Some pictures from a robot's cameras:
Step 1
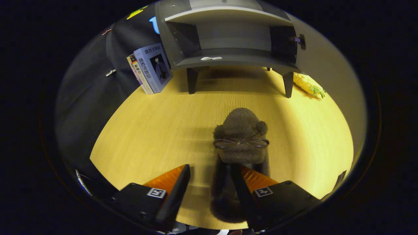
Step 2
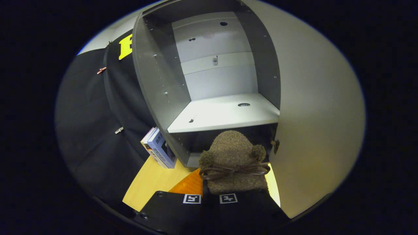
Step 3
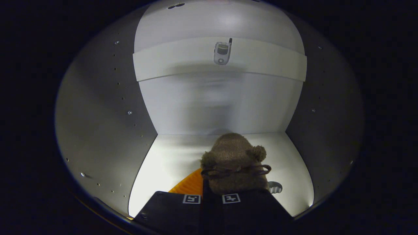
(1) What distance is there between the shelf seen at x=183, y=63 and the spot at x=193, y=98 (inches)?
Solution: Best guess: 2.8 in.
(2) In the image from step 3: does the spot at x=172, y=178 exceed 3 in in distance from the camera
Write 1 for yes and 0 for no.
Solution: 1
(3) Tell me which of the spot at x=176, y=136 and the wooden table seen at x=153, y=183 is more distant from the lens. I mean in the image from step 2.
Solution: The wooden table seen at x=153, y=183 is deeper.
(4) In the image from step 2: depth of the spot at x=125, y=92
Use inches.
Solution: Looks like 23.2 in.
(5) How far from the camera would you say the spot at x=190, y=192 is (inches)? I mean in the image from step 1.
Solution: Roughly 5.9 in from the viewpoint.
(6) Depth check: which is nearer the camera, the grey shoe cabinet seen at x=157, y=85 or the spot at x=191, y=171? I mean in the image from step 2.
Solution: The nearer one is the grey shoe cabinet seen at x=157, y=85.
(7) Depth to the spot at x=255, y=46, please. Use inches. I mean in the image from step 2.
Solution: About 11.0 in from the camera.
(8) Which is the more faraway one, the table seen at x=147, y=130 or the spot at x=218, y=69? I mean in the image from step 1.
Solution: the spot at x=218, y=69
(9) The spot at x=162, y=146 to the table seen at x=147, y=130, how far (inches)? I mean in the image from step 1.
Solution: I get 3.3 in.
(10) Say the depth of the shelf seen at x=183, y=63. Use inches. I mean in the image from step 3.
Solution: Close to 5.5 in.
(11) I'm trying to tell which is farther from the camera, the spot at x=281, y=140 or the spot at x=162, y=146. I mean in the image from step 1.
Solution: The spot at x=162, y=146 is farther.
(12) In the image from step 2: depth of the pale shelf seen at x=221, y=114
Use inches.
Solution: The camera is 13.1 in from the pale shelf seen at x=221, y=114.
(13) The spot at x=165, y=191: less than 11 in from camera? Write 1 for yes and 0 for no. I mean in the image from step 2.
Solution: 0
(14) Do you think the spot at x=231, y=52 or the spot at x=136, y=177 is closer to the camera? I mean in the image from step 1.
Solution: That would be the spot at x=136, y=177.
